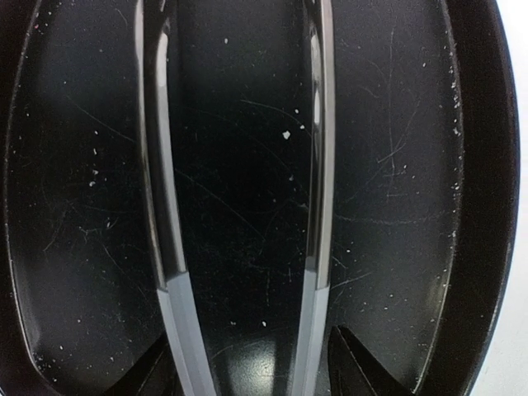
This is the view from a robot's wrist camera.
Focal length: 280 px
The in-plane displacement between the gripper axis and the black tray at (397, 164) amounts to 0.056 m right and 0.055 m up.
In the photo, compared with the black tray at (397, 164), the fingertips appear lower.
